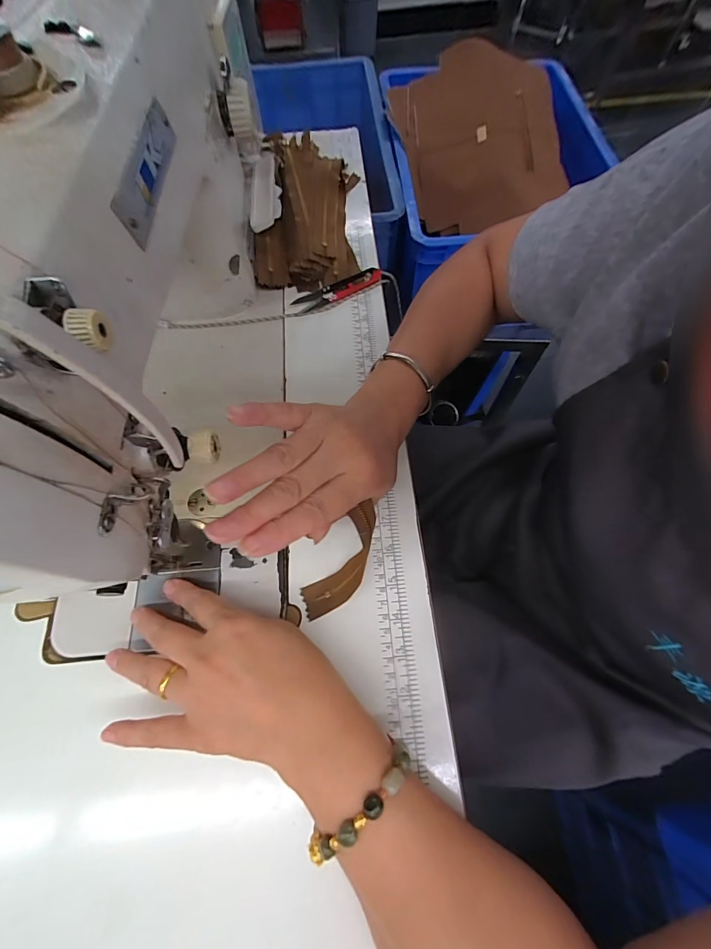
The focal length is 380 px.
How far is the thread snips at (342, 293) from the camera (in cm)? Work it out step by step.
Endpoints: (292, 306), (381, 271)
Physical span ~ 10.9 cm
Span in pixels = sqrt((381 - 292)**2 + (306 - 271)**2) = 96 px
Distance from the camera = focal length * physical span / span in pixels = 380 * 10.9 / 96 = 43.1 cm
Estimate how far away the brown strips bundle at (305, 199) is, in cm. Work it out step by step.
Endpoints: (306, 132), (306, 291)
Physical span ~ 19.9 cm
Span in pixels = 291 - 132 = 159 px
Distance from the camera = focal length * physical span / span in pixels = 380 * 19.9 / 159 = 47.6 cm
